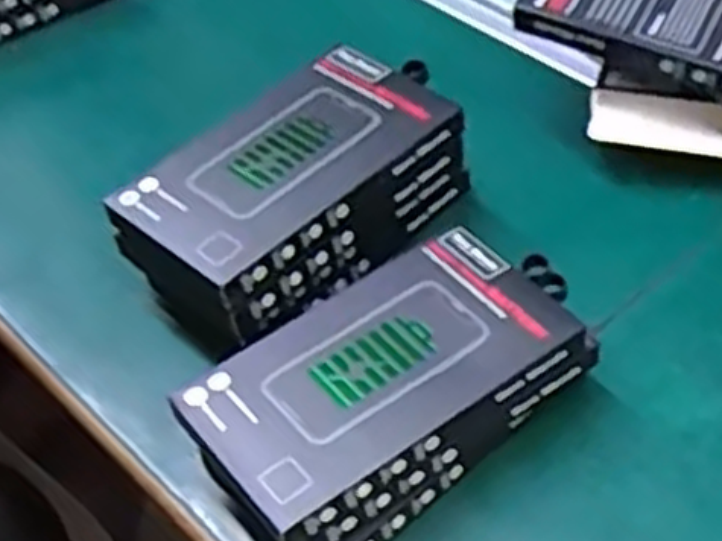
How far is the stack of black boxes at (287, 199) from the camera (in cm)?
44.8
